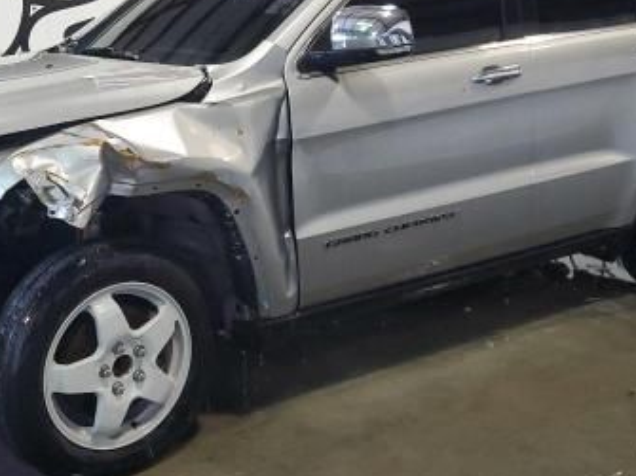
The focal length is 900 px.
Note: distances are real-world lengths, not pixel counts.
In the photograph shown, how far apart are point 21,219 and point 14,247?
11 centimetres

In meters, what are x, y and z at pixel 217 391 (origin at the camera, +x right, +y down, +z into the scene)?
(-0.38, 0.58, 3.42)

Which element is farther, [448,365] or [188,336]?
[448,365]

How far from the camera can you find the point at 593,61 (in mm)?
3624

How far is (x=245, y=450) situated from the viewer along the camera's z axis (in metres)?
3.02

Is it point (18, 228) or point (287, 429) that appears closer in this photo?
point (18, 228)

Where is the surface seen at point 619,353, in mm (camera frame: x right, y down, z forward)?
(1201, 458, 3739)

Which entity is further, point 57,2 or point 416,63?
point 57,2

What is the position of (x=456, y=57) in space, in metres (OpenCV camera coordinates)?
(0.50, -0.65, 3.28)

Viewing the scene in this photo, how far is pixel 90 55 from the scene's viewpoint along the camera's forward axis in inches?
134

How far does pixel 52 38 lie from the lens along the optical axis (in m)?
6.20

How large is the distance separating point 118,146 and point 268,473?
3.72ft

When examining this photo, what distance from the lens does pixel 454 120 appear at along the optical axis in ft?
10.7

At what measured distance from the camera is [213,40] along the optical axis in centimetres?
314

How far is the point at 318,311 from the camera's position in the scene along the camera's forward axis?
3.12 metres

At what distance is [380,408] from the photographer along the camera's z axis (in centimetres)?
331

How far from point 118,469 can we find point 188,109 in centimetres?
113

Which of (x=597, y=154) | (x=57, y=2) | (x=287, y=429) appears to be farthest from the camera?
(x=57, y=2)

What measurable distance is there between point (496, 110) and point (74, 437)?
188cm

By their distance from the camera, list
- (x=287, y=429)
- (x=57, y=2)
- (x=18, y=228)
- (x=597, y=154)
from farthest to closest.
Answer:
(x=57, y=2), (x=597, y=154), (x=287, y=429), (x=18, y=228)

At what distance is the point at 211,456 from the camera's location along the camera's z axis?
298 centimetres

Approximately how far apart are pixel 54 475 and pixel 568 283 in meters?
2.81

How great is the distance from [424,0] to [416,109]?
43 centimetres
